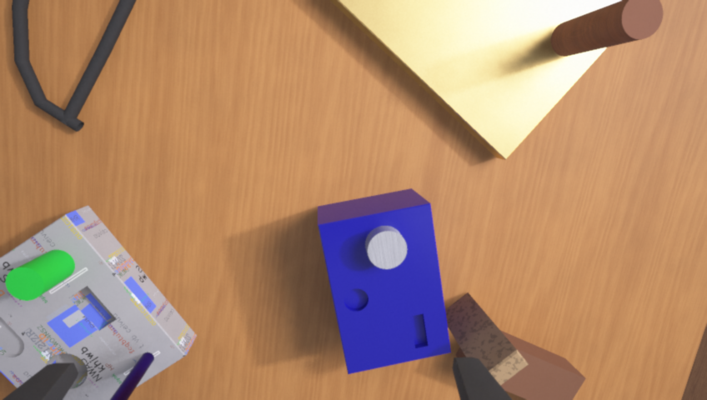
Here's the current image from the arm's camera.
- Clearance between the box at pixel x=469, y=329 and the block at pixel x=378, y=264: 6 mm
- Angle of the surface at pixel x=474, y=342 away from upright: 0°
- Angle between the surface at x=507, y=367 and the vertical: 89°
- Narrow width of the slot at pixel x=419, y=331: 6 mm
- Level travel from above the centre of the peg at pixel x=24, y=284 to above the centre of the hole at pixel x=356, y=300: 143 mm
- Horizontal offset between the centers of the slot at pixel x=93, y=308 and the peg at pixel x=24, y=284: 27 mm
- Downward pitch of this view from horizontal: 77°
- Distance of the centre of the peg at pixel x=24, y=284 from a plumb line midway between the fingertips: 110 mm
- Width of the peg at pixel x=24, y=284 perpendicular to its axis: 15 mm
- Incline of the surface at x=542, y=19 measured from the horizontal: 0°
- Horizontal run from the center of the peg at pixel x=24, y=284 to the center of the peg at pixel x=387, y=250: 156 mm
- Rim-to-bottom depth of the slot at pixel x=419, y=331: 3 mm
